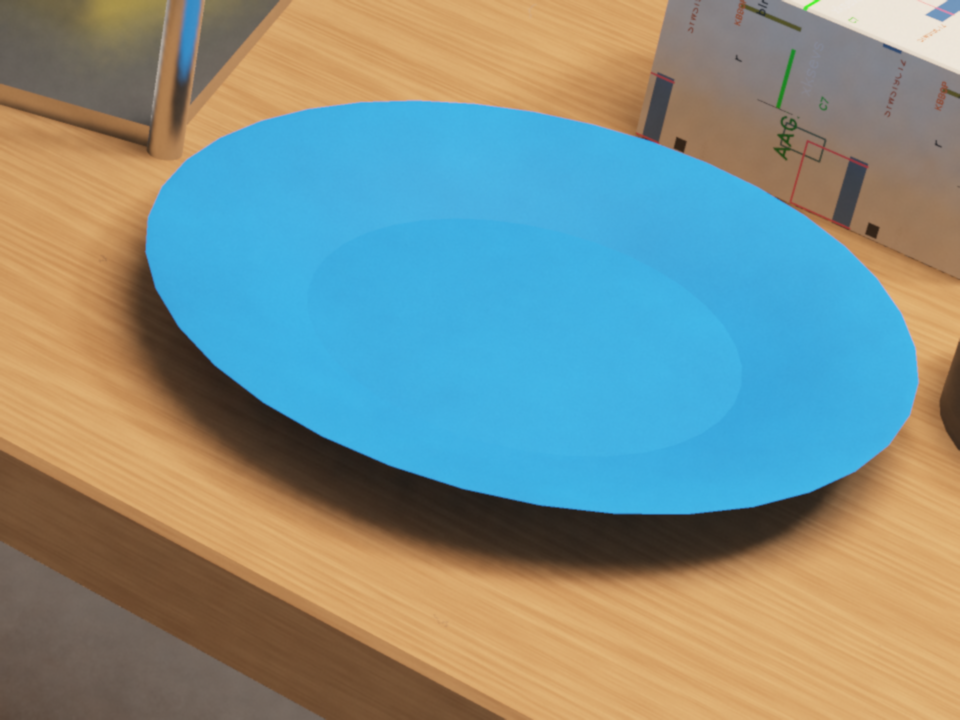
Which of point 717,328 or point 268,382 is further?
point 717,328

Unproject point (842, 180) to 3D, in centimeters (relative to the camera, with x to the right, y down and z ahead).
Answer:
(11.3, -5.6, 82.4)

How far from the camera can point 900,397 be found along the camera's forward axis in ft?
2.326

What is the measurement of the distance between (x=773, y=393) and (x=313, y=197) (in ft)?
0.477

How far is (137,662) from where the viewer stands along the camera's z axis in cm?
172.2

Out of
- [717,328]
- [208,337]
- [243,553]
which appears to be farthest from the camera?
[717,328]

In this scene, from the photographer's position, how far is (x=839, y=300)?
75.6 centimetres

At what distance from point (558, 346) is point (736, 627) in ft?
0.392

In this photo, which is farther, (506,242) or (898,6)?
(898,6)

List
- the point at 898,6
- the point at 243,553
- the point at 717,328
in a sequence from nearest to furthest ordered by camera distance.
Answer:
the point at 243,553 < the point at 717,328 < the point at 898,6

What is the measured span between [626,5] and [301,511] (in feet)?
1.178

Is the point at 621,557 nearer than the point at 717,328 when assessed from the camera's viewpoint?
Yes

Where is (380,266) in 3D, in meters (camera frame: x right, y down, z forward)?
(-0.028, -0.026, 0.747)

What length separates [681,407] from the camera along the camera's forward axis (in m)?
0.712

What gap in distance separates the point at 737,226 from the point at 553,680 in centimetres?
22.1

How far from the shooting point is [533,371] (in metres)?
0.714

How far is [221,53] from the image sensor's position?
83.7cm

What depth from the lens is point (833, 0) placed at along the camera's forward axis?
818 mm

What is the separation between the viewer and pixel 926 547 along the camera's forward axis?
684mm

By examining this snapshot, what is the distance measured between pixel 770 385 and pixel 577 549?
0.326ft

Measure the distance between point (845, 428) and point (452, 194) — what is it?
15.3cm

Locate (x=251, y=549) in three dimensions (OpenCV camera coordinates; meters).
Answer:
(-0.054, 0.045, 0.628)

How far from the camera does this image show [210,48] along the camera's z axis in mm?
839
